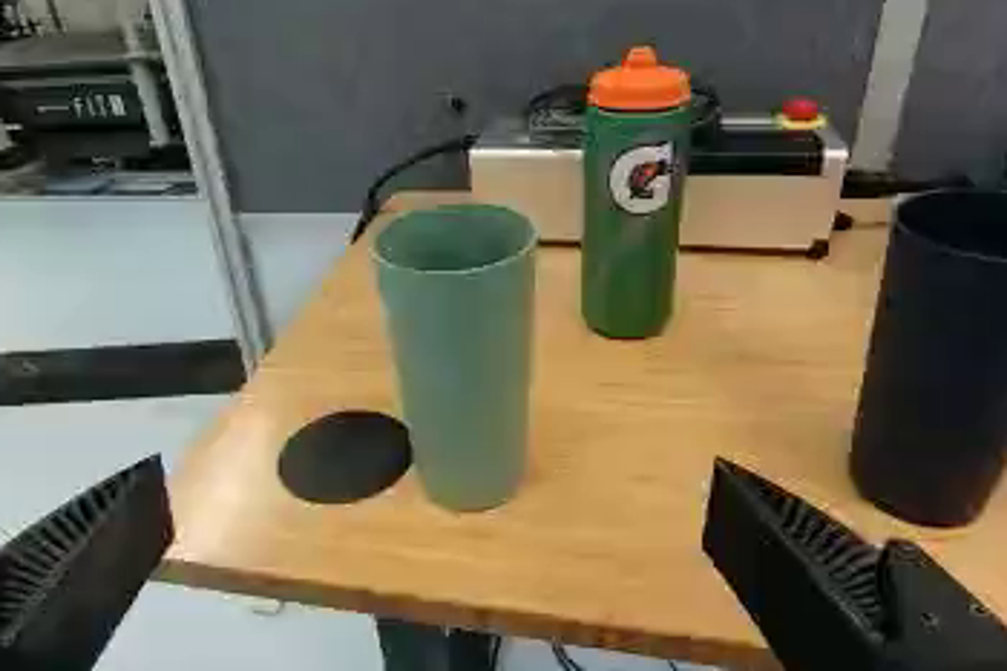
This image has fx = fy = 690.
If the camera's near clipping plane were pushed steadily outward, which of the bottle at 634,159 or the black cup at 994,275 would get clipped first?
The black cup.
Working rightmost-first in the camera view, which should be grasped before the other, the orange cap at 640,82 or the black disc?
The orange cap.
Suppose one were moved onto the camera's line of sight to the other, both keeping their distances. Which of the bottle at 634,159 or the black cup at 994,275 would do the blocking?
The black cup.
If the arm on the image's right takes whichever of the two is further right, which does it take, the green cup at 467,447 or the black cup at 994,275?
The black cup.
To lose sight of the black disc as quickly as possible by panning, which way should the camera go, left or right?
Right.
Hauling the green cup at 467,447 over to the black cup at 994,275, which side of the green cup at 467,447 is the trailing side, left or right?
Left.
